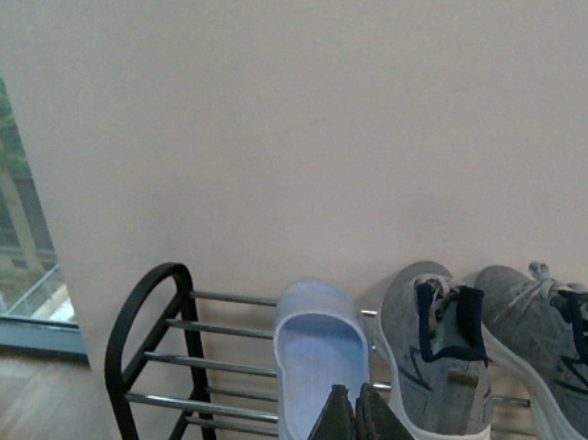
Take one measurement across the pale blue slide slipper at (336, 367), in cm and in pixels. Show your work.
Real size ≈ 8.8 cm
Edges: (277, 371), (369, 365)
Size in the image = √((369 - 277)² + (371 - 365)²) = 92 px
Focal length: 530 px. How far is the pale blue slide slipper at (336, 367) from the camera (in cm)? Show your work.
Depth = focal length · real size / size in the image = 530 · 8.8 / 92 = 50.7 cm
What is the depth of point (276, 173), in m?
0.569
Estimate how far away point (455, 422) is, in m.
0.367
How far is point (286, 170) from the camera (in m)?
0.565
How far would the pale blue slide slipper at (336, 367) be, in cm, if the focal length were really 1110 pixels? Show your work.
Depth = focal length · real size / size in the image = 1110 · 8.8 / 92 = 106.2 cm
